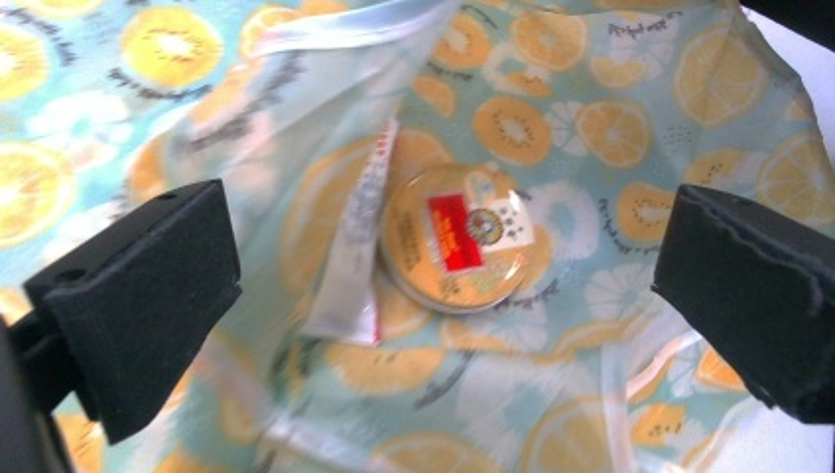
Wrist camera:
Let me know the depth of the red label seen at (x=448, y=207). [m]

0.195 m.

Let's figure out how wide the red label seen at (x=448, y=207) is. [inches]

0.6 in.

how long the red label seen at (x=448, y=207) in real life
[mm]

34 mm.

